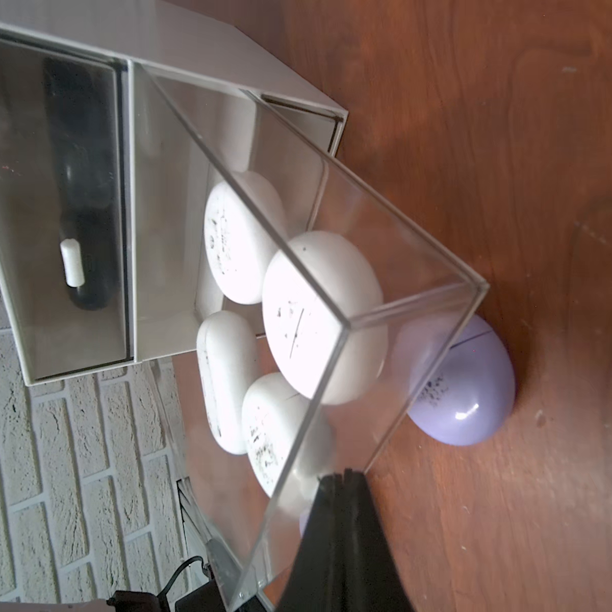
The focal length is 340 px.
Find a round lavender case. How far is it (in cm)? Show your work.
Location: (464, 402)
Edges: (440, 440), (503, 345)
Size in the image = sqrt((503 - 440)^2 + (440 - 345)^2) = 114 px
Physical size ≈ 4.0 cm
Depth = focal length * physical size / size in the image = 340 * 4.0 / 114 = 11.9 cm
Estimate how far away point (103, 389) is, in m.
0.606
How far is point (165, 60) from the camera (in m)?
0.129
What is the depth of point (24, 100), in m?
0.110
